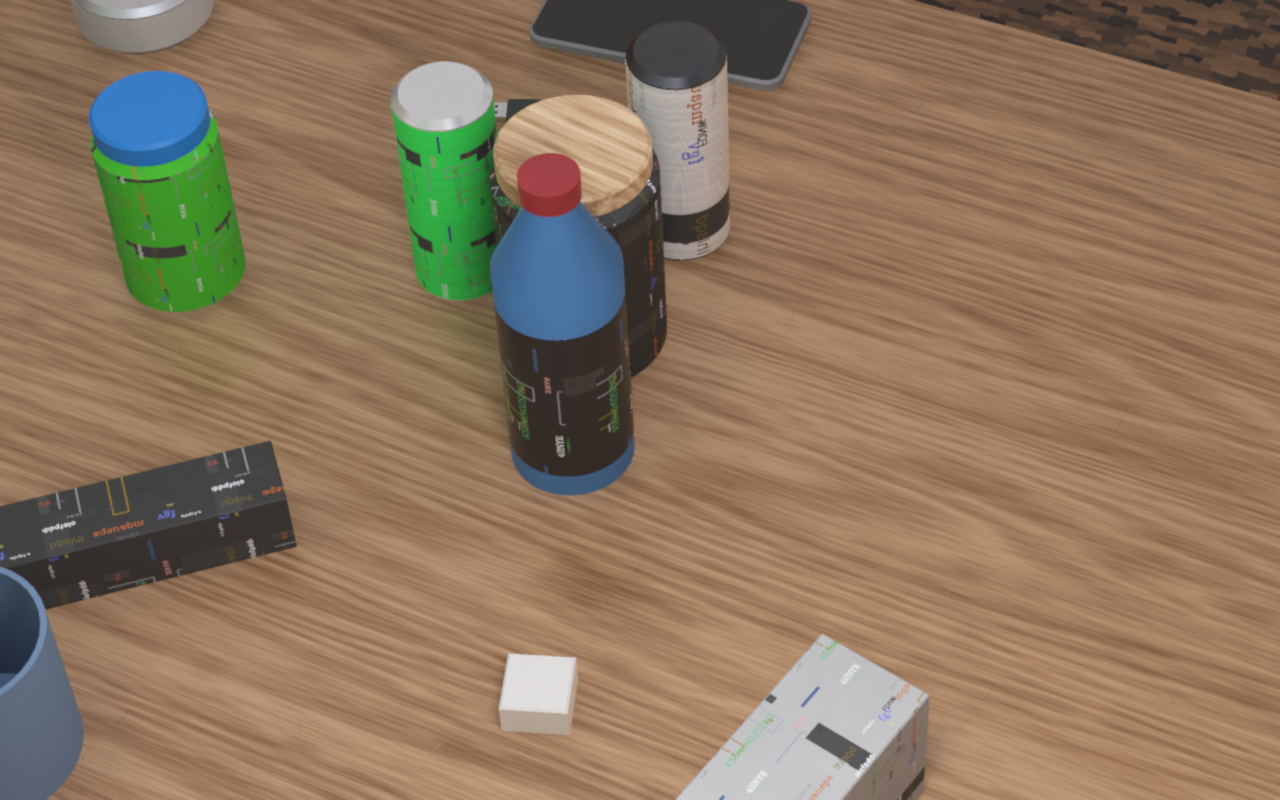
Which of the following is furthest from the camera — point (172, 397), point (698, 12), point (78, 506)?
point (698, 12)

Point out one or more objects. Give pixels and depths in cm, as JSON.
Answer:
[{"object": "bottle", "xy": [562, 335], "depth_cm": 129.3}, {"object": "can", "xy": [447, 176], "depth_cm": 140.2}]

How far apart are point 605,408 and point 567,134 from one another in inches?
5.52

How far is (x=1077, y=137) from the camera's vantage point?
1.546m

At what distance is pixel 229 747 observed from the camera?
128.6cm

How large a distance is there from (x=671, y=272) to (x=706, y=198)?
0.052 m

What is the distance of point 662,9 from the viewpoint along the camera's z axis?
1.624 meters

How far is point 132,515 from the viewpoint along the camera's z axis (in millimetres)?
1333

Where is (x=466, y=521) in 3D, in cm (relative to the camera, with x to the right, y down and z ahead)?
(-8.9, 6.2, 137.3)

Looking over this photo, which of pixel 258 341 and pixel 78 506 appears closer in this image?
pixel 78 506

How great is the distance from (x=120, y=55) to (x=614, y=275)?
0.476m

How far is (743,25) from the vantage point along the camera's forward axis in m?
1.611

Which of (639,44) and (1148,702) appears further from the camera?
(639,44)

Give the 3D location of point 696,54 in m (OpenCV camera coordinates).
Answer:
(0.029, -0.180, 1.404)

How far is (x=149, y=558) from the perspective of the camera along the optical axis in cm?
134.0

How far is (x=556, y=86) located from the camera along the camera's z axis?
1.593 metres

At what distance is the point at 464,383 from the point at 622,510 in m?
0.124

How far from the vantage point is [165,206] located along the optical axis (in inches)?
55.66
